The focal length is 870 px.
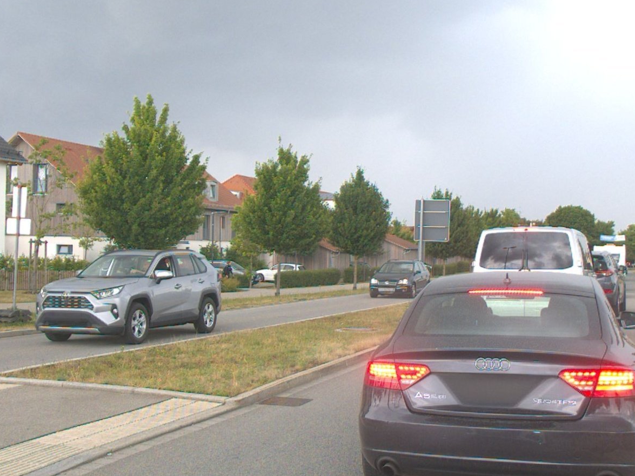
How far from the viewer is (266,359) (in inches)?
485

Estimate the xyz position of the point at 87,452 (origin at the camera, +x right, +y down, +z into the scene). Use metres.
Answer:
(-1.80, 1.60, 6.77)

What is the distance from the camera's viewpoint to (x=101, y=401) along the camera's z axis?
899 cm

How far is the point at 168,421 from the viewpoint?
8.17 meters

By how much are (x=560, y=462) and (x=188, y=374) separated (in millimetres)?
6906

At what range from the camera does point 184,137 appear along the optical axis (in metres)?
29.9

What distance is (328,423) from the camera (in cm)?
817

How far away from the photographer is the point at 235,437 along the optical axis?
7509mm

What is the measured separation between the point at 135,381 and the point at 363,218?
4205cm

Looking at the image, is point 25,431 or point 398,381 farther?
point 25,431

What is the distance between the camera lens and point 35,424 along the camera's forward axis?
7697 mm

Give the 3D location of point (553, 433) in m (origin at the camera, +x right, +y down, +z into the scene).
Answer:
(1.24, 0.98, 4.62)

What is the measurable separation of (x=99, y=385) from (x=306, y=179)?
32124 mm

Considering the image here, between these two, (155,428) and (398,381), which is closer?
(398,381)

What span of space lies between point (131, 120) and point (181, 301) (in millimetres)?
15255

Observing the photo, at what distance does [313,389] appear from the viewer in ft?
33.4

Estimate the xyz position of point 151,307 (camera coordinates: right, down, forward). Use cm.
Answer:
(-302, 119, 1570)

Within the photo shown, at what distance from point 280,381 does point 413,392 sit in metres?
5.31

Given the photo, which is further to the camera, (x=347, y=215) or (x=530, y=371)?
(x=347, y=215)

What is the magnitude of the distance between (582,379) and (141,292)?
1165 centimetres

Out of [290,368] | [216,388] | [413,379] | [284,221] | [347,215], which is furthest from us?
[347,215]

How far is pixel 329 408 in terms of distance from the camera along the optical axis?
9077mm

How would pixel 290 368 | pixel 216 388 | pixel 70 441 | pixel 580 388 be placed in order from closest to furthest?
1. pixel 580 388
2. pixel 70 441
3. pixel 216 388
4. pixel 290 368
